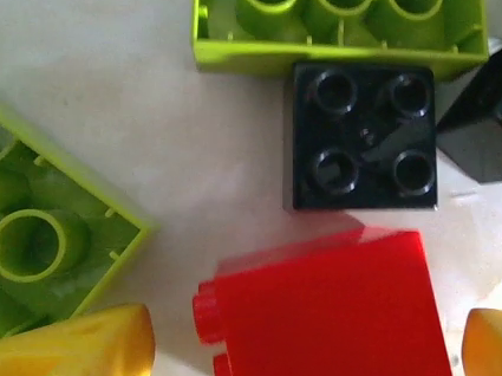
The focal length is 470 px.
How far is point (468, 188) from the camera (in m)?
0.12
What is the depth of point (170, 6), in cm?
11.4
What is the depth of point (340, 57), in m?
0.10
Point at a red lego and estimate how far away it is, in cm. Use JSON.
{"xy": [326, 323], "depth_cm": 8.0}
